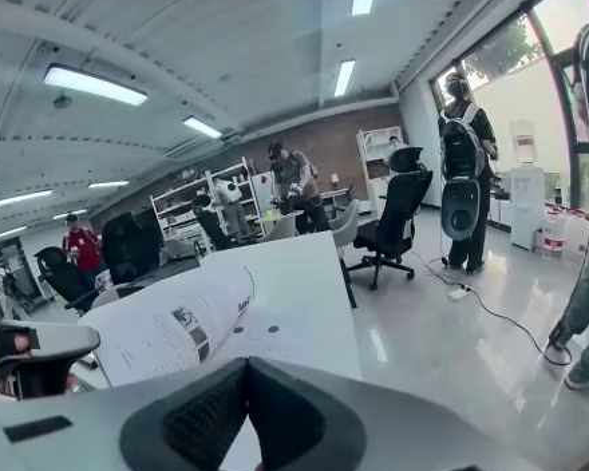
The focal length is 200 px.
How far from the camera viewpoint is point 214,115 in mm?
3283

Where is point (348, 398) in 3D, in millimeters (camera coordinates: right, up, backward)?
(23, -58, -61)

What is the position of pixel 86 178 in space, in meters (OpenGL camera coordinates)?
(-4.461, 1.454, -2.972)

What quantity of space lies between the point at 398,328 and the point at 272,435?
139.9 centimetres

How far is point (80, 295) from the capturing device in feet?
2.672

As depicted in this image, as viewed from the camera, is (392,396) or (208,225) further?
(208,225)

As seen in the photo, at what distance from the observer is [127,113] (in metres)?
2.138

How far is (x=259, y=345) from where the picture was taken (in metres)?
0.240

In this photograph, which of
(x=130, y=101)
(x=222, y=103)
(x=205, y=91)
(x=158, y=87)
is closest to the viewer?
(x=130, y=101)

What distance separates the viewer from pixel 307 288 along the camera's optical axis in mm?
407

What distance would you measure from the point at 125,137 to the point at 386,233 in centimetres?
415.1

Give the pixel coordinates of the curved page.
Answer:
(172, 329)

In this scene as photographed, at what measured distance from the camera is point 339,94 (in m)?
3.416

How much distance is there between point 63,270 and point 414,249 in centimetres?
325.3

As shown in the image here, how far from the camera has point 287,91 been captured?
11.396 feet

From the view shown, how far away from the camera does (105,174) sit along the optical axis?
3308 millimetres

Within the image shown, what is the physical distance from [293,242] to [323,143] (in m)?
4.193

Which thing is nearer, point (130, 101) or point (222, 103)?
point (130, 101)
